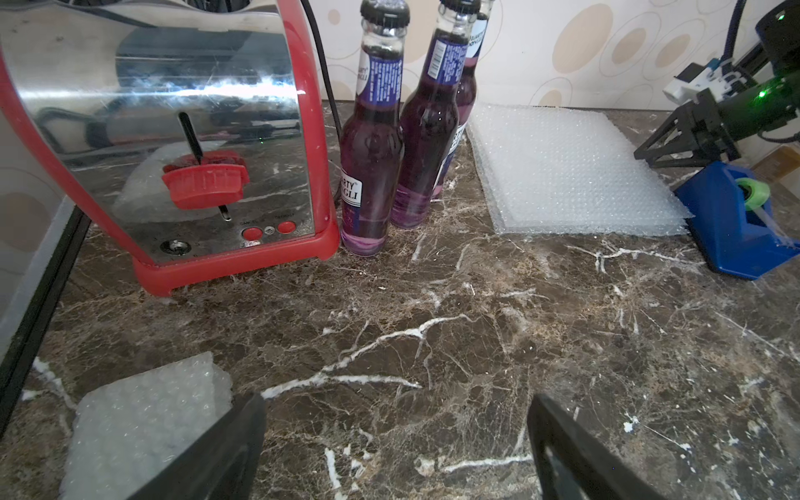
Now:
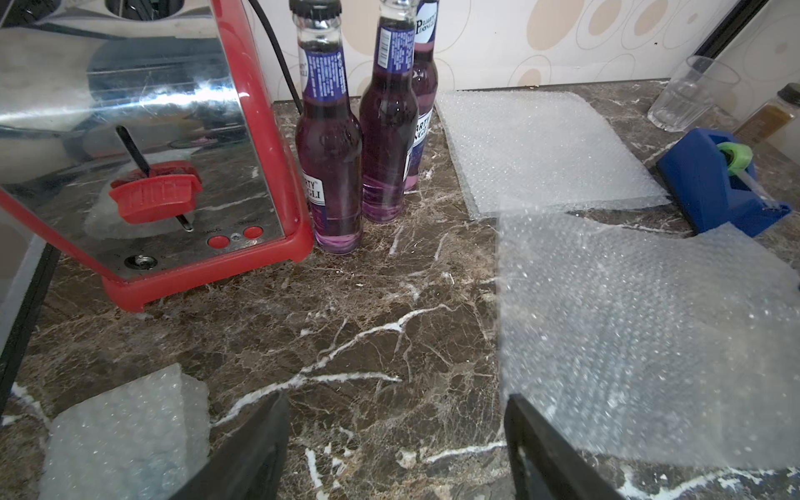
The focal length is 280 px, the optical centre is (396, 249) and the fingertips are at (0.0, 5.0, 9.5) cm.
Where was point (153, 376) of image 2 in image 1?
[184, 363]
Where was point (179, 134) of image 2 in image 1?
[235, 124]
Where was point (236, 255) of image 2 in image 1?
[267, 248]
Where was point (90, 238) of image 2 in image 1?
[132, 219]
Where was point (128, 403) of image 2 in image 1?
[158, 388]
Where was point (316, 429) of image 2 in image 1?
[336, 429]
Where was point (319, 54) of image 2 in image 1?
[382, 60]
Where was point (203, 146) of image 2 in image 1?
[256, 139]
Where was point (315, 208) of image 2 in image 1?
[348, 208]
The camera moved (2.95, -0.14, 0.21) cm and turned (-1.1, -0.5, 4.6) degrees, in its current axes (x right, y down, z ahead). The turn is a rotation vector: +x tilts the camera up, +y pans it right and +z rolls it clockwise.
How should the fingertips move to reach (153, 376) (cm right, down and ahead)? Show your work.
Match in image 1: (184, 363)
Lens distortion: small
With the camera's turn undone = (184, 363) rotated by (1.1, 0.5, -4.6) degrees = (199, 372)
Disparity in x = 199 - 153 = 46 px
Pixels from centre = 199 - 396 = -197 px
Depth = (focal length * move right - pixels from centre * move ahead) / disparity = (280 * 2.95 - (-197) * 0.21) / 46 = (826 - (-41.37)) / 46 = 867.37 / 46 = 18.9 cm
Right of the camera ~ -16.5 cm
Down from the camera ~ 8.0 cm
Offset = (right, down, depth) - fingertips = (-16.5, 8.0, 18.9) - (0.0, 5.0, 9.5) = (-16.5, 3.0, 9.4) cm
Between the fingers? no
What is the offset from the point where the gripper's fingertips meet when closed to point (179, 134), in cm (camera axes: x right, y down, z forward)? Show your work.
Match in image 1: (235, 124)
Lens distortion: small
With the camera's turn undone = (235, 124) rotated by (1.1, 0.5, -4.6) degrees = (227, 131)
Disparity in x = 227 - 179 = 48 px
Pixels from centre = 227 - 396 = -169 px
Depth = (focal length * move right - pixels from centre * move ahead) / disparity = (280 * 2.95 - (-169) * 0.21) / 48 = (826 - (-35.49)) / 48 = 861.49 / 48 = 17.9 cm
Right of the camera ~ -13.9 cm
Down from the camera ~ -7.0 cm
Offset = (right, down, depth) - fingertips = (-13.9, -7.0, 17.9) - (0.0, 5.0, 9.5) = (-13.9, -12.0, 8.4) cm
Between the fingers? no
